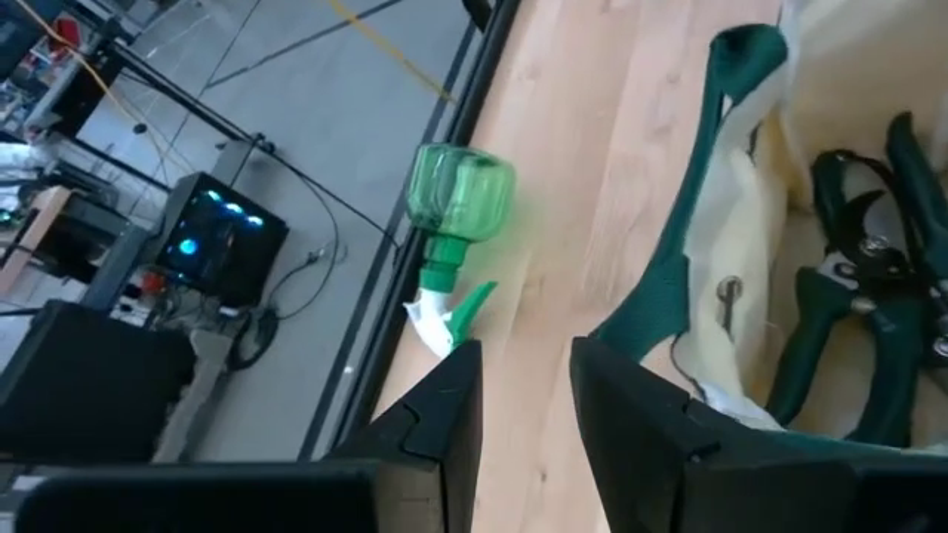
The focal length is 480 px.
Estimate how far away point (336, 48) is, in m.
3.21
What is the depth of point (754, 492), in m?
0.04
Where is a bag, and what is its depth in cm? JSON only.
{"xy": [815, 80], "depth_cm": 21.1}
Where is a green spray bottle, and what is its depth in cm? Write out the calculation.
Pixel: (462, 179)
Edge pixels: (430, 348), (469, 149)
Size in pixels = √((469 − 430)² + (348 − 149)²) = 203 px
Actual size ≈ 15.9 cm
Depth = focal length × actual size / size in pixels = 480 × 15.9 / 203 = 37.6 cm
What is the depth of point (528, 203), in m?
0.41
